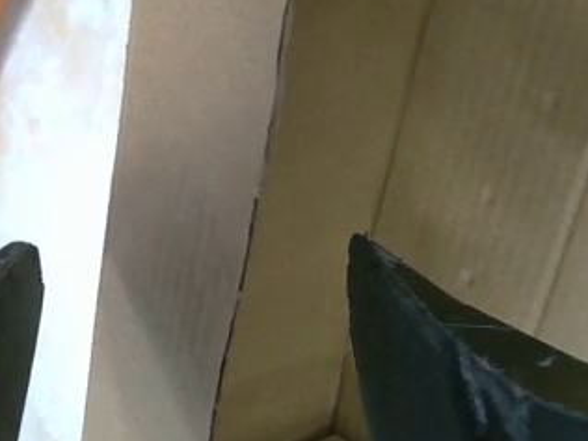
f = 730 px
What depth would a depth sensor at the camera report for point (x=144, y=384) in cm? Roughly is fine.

14

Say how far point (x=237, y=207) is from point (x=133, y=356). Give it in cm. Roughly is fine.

5

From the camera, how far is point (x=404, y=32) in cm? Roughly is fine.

19

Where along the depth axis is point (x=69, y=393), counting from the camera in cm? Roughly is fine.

35

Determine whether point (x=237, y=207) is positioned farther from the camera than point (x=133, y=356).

nope

